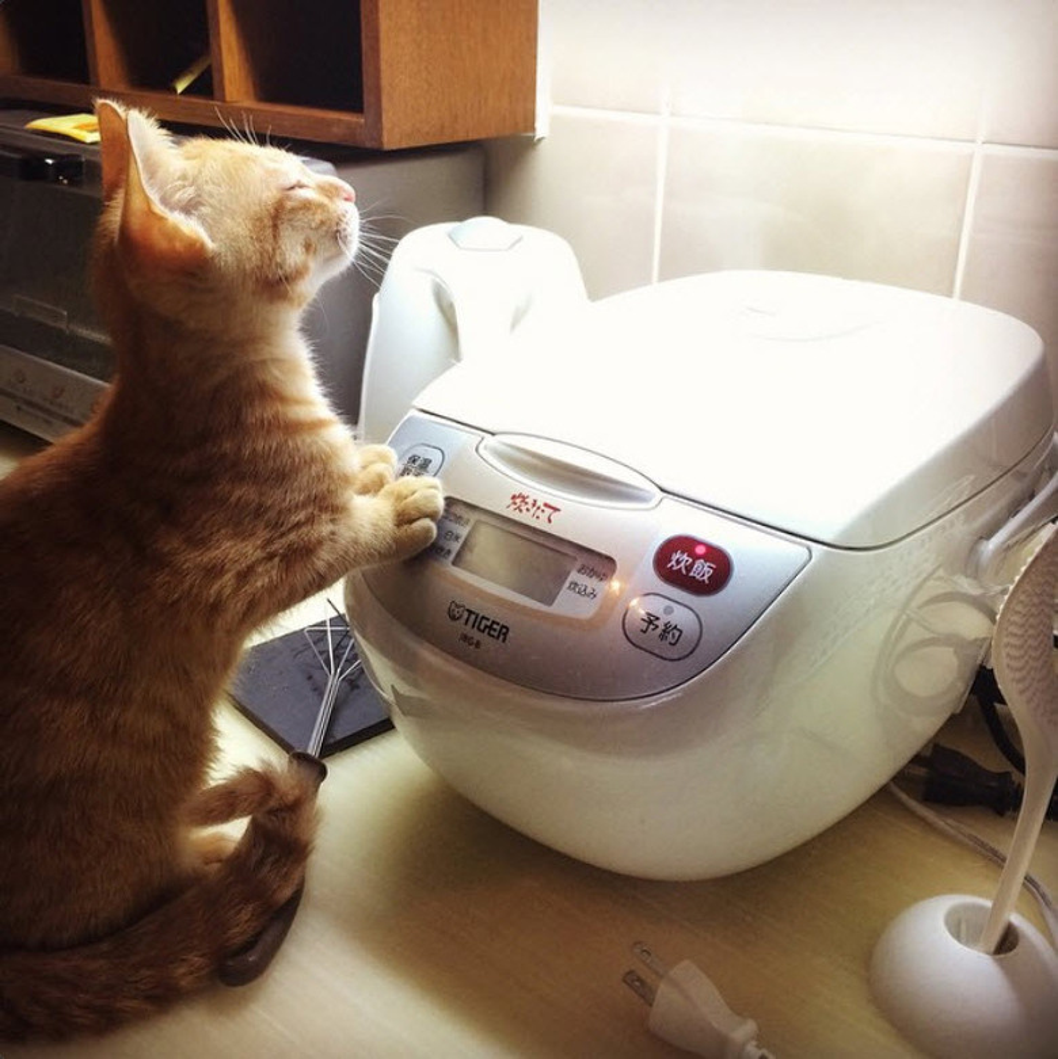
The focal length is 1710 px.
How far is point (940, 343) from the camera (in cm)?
81.7
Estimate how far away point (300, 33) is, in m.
1.169
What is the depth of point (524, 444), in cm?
76.6
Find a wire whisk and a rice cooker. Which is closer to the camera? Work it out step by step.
Wire whisk: at (332, 669), depth ≈ 93.0 cm
Rice cooker: at (710, 559), depth ≈ 70.3 cm
Comparison: 70.3 < 93.0
Answer: rice cooker
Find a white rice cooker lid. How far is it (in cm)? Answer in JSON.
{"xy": [779, 396], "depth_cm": 76.9}
